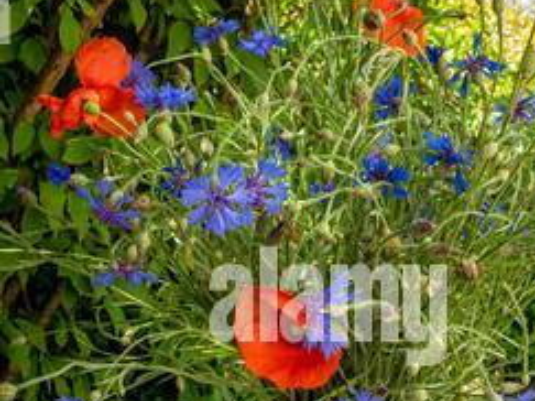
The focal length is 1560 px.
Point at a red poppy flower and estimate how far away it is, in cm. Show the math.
Pixel: (280, 340)
Edges: (243, 289), (318, 386)
Apparent size = √((318 − 243)² + (386 − 289)²) = 123 px
True size ≈ 7.6 cm
Depth = focal length × true size ÷ apparent size = 1560 × 7.6 ÷ 123 = 96.4 cm
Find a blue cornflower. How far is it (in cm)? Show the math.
Pixel: (326, 318)
Edges: (322, 353), (337, 276)
Apparent size = √((337 − 322)² + (353 − 276)²) = 78 px
True size ≈ 4.7 cm
Depth = focal length × true size ÷ apparent size = 1560 × 4.7 ÷ 78 = 94.0 cm
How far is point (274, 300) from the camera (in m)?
0.963
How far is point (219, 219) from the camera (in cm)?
96.0
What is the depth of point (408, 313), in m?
1.010
